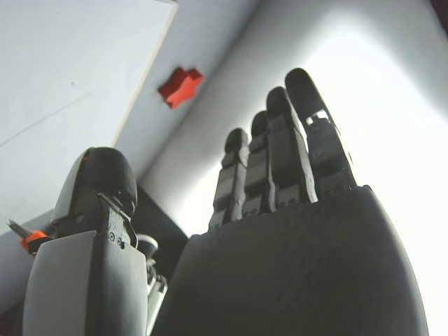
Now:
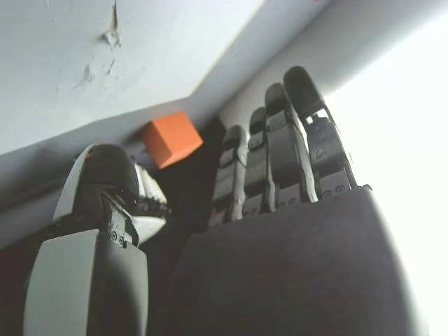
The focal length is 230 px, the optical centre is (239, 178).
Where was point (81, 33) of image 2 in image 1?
out of view
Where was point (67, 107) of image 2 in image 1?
out of view
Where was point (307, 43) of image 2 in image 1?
[190, 127]
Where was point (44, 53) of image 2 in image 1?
out of view
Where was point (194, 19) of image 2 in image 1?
[62, 157]
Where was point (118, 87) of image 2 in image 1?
[10, 211]
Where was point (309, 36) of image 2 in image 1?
[190, 123]
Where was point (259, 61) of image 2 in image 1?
[155, 146]
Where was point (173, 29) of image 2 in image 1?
[45, 168]
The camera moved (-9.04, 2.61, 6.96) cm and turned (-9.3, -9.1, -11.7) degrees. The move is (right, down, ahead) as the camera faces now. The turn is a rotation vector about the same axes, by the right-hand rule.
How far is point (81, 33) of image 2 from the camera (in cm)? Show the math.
Match in image 1: out of view, so can't triangulate
Depth by eye ≈ 12.2 cm
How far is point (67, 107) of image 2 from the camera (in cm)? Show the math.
Match in image 1: out of view, so can't triangulate
Depth by eye ≈ 17.6 cm
